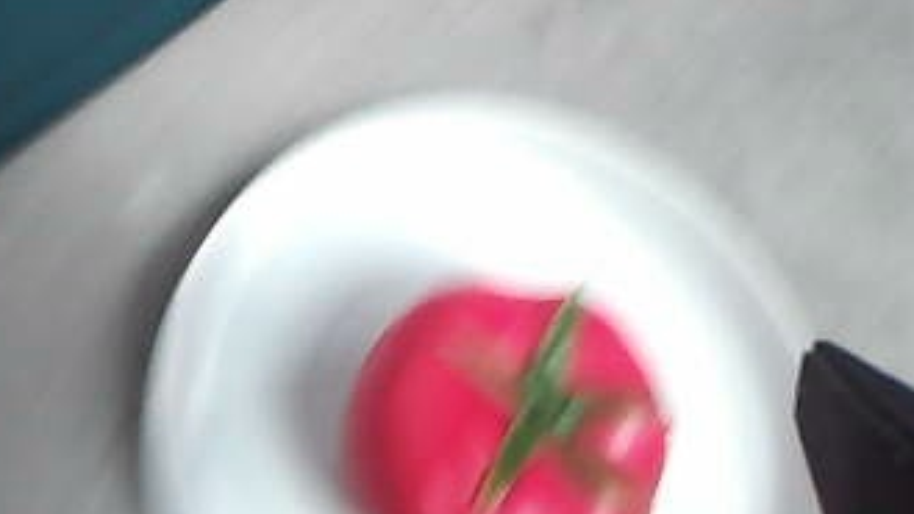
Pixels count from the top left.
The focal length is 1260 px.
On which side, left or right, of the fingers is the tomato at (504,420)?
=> right
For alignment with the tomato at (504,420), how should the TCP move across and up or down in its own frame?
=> 1.4 inches to the right, then 3.9 inches down
